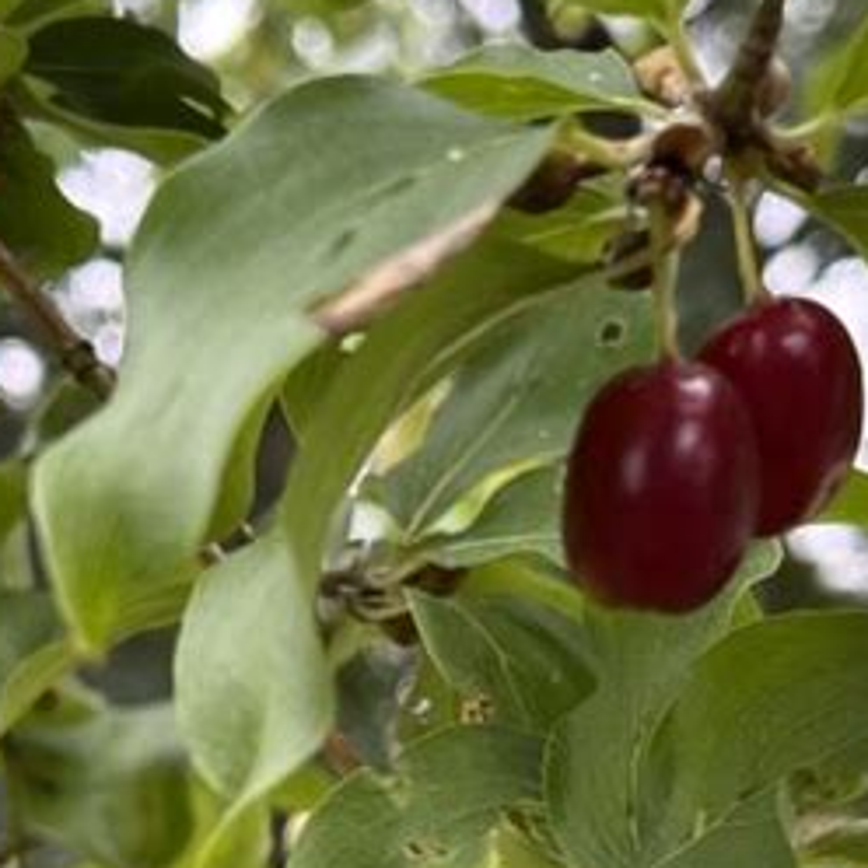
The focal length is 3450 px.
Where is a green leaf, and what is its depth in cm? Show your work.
Pixel: (281, 572)
Opposite edges: (197, 768), (491, 229)
Span in the image = sqrt((491 - 197)**2 + (768 - 229)**2) = 614 px
True span ~ 3.8 cm
Distance = focal length * true span / span in the image = 3450 * 3.8 / 614 = 21.4 cm
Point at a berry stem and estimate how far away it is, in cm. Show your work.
Pixel: (666, 285)
Opposite edges: (659, 208), (670, 362)
Span in the image = sqrt((670 - 659)**2 + (362 - 208)**2) = 154 px
True span ~ 1.0 cm
Distance = focal length * true span / span in the image = 3450 * 1.0 / 154 = 22.4 cm
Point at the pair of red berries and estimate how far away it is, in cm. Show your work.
Pixel: (712, 456)
Opposite edges: (579, 579), (845, 330)
Span in the image = sqrt((845 - 579)**2 + (579 - 330)**2) = 364 px
True span ~ 2.4 cm
Distance = focal length * true span / span in the image = 3450 * 2.4 / 364 = 22.7 cm
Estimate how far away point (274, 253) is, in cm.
20.8
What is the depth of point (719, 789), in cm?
26.4
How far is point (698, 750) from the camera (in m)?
0.265
